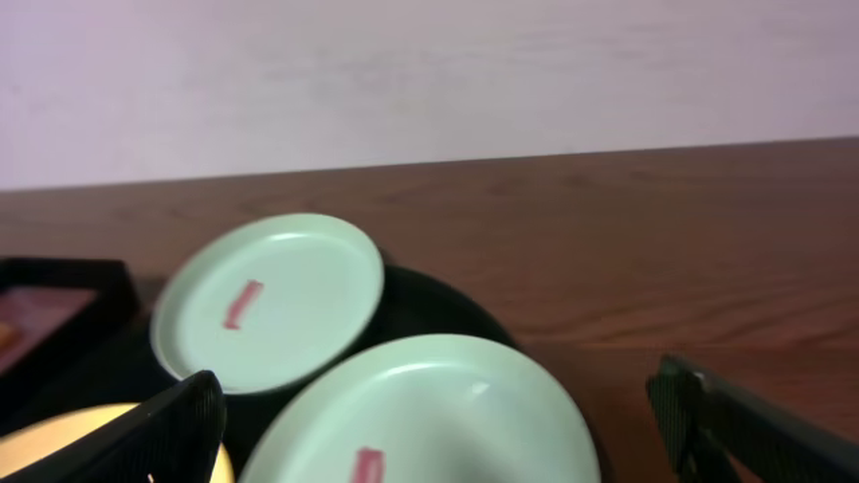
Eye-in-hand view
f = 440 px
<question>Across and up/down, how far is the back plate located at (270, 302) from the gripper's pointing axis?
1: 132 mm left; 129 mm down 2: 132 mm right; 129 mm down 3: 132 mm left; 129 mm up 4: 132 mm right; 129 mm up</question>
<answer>1: 132 mm left; 129 mm down</answer>
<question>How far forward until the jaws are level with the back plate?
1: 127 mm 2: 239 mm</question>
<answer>2: 239 mm</answer>
